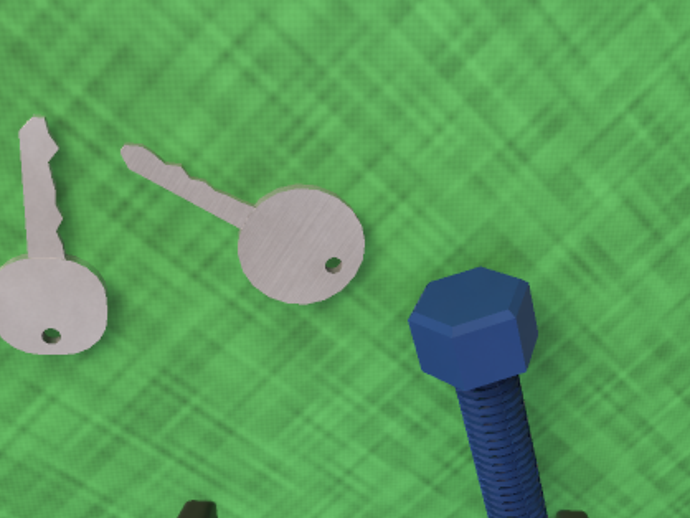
**Question:** What depth would a depth sensor at the camera report for the key @ 47,268?
**Answer:** ~0.183 meters.

**Question:** For this image, determine the depth of the bolt @ 479,353.
**Answer:** ~0.181 meters.

**Question:** Which is at less depth: the spot at pixel 33,203 or the spot at pixel 689,395?
**Answer:** The spot at pixel 33,203.

**Question:** Figure out whether the spot at pixel 628,508 or the spot at pixel 593,98 is nearer the camera.
**Answer:** The spot at pixel 593,98.

**Question:** distance camera the spot at pixel 193,35
**Answer:** ~0.171 meters.

**Question:** How far is the spot at pixel 151,210 from me, looking through this camera?
**Answer:** ~0.184 meters.

**Question:** How far does the camera sit from the spot at pixel 182,99?
**Answer:** ~0.175 meters.

**Question:** Give the 3D distance separating the spot at pixel 182,99 and the key @ 47,268.
**Answer:** ~0.046 meters.

